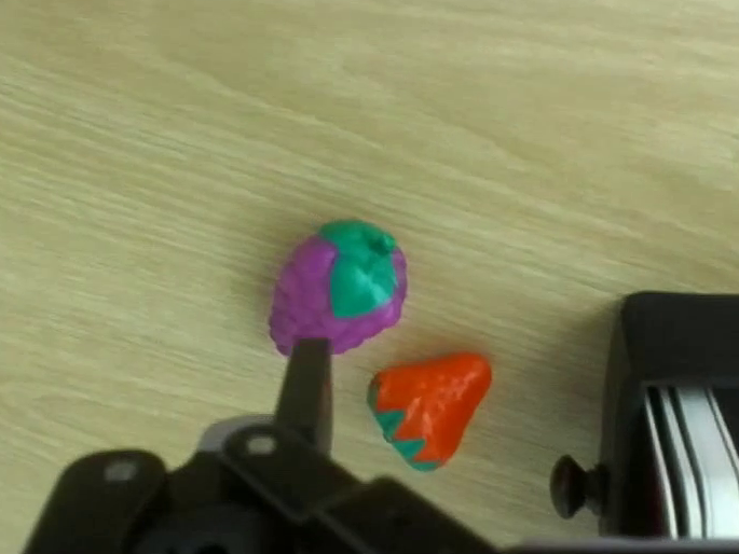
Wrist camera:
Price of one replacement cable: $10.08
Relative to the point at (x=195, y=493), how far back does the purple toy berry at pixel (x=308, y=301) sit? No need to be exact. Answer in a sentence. The extra depth of the purple toy berry at pixel (x=308, y=301) over the point at (x=195, y=493) is 183 millimetres.
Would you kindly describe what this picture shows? A purple toy berry and a red-orange toy strawberry lie on a pale wood-grain surface, with a dark gripper in the foreground and a black object with a knob and silvery strips at the right.
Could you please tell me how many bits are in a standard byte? Eight bits
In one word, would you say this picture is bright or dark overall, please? Bright
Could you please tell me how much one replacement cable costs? One replacement cable costs $10.08.
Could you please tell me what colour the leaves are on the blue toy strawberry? The toy strawberry is actually red-orange rather than blue, and its leaves are green.
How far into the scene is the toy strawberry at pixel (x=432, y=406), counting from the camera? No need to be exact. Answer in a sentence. The range from the camera to the toy strawberry at pixel (x=432, y=406) is 309 millimetres.
